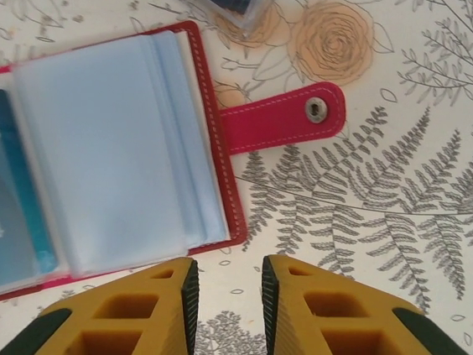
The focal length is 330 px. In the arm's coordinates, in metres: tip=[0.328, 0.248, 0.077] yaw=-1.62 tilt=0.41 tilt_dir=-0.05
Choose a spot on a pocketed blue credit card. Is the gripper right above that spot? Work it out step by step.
Pocketed blue credit card: at (5, 242)
Where the gripper would land: (230, 219)
Gap right in the picture ≈ -0.103 m
Gap up in the picture ≈ -0.009 m
Picture right, in the arm's axes = (cos(yaw), sin(yaw)) = (cos(-1.62), sin(-1.62)) = (-0.049, -0.999)
Picture up, in the arm's axes = (-sin(yaw), cos(yaw)) = (0.999, -0.049)
Move = gap right * picture right + gap up * picture up = -0.103 * (-0.049, -0.999) + (-0.009) * (0.999, -0.049) = (-0.004, 0.103) m
New position = tip + move = (0.328, 0.248) + (-0.004, 0.103) = (0.324, 0.351) m
Length of the move = sqrt((-0.004)^2 + 0.103^2) = 0.103 m
Lined up (within 0.02 m)? 0.103 >= 0.02, so no
